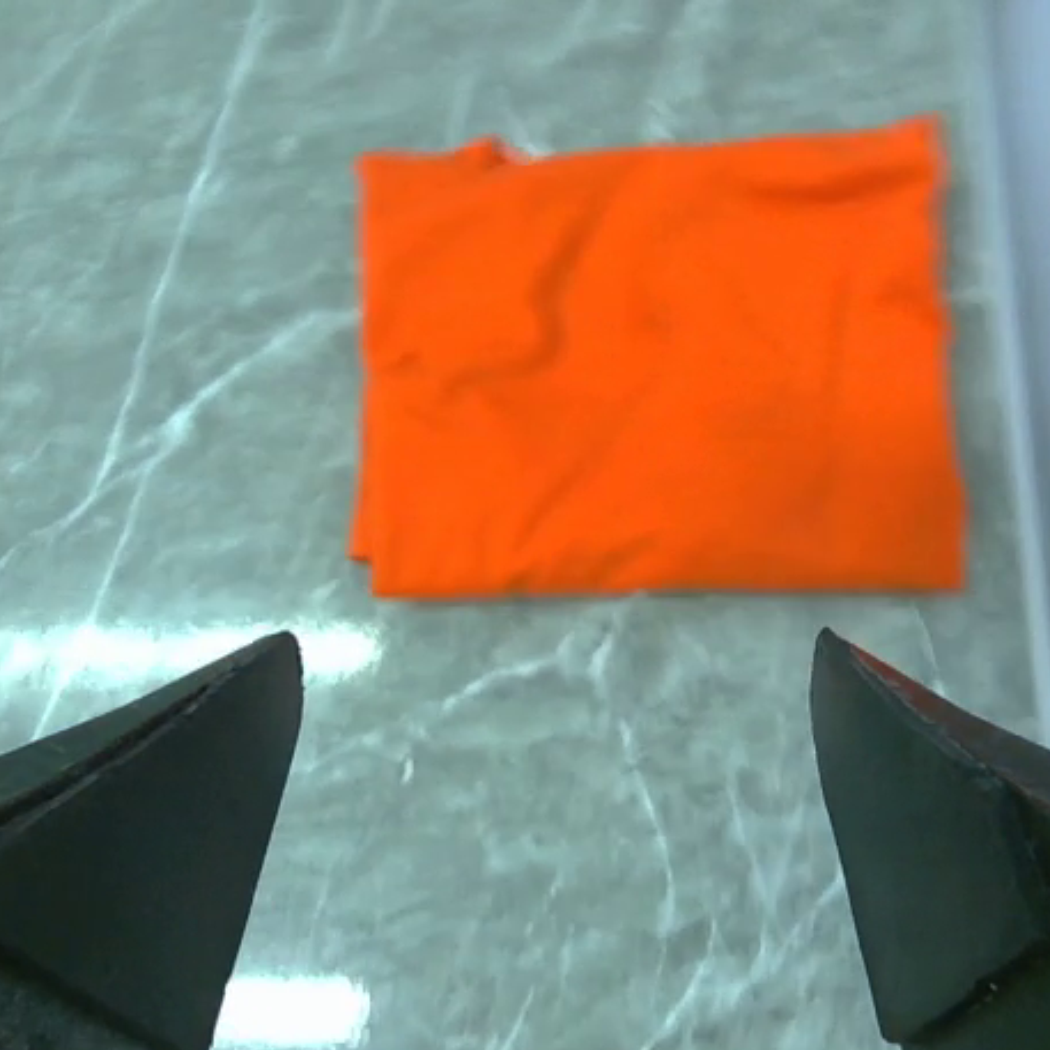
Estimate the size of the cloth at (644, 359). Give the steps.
Actual size ≈ 24.3 cm
Edge pixels: (365, 365), (948, 353)
Apparent size = sqrt((948 - 365)^2 + (365 - 353)^2) = 583 px
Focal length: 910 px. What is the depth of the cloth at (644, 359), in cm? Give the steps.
Distance from the camera = focal length * actual size / apparent size = 910 * 24.3 / 583 = 37.9 cm
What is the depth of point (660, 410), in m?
0.368
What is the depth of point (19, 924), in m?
0.077
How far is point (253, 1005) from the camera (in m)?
0.357
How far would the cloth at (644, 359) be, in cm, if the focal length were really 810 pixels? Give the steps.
Distance from the camera = focal length * actual size / apparent size = 810 * 24.3 / 583 = 33.8 cm
